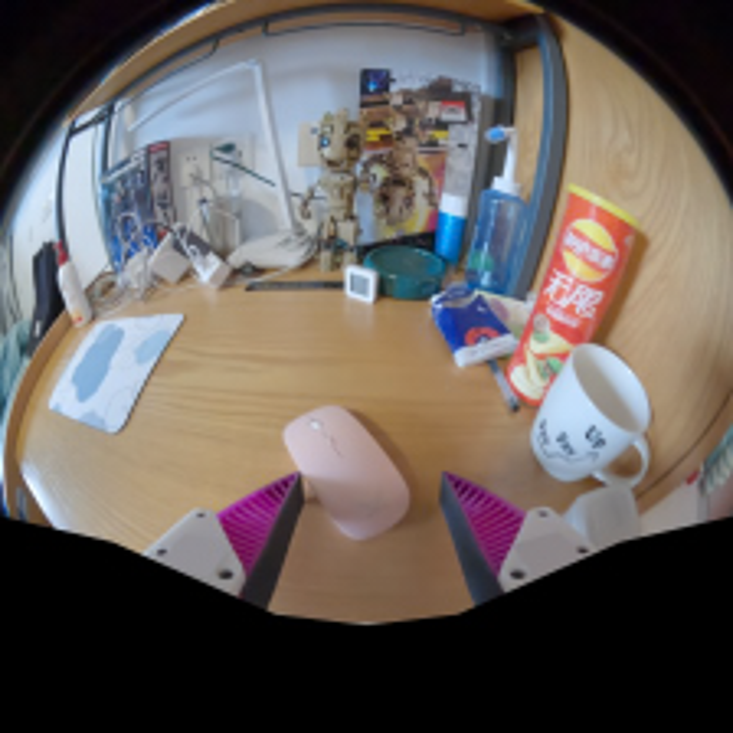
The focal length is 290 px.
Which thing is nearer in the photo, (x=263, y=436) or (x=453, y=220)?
(x=263, y=436)

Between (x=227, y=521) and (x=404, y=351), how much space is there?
0.826 feet

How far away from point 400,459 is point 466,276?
0.316 m

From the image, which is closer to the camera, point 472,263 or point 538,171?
point 538,171

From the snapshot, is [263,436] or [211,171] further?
[211,171]

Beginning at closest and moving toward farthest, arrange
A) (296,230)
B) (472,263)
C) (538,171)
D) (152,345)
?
(538,171) < (152,345) < (472,263) < (296,230)

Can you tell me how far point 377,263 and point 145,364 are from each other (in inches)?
13.79

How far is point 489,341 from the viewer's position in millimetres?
291

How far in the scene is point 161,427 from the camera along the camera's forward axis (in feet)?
0.738

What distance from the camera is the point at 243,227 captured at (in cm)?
49.7

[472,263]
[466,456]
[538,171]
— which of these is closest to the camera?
[466,456]

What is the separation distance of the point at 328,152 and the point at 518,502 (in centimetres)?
44.4

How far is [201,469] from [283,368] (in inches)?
5.24

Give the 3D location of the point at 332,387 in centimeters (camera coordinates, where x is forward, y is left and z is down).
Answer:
(27.2, 3.3, 2.1)

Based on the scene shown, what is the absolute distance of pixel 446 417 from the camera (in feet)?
0.824

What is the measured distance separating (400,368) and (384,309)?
107 millimetres

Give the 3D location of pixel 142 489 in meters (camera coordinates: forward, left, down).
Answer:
(0.175, 0.202, 0.111)

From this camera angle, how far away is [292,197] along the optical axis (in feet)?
1.407

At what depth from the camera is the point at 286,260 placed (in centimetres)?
43.4

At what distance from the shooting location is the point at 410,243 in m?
0.469

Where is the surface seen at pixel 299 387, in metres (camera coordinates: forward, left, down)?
(0.271, 0.065, 0.021)

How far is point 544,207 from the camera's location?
270 millimetres

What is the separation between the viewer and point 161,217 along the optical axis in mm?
428
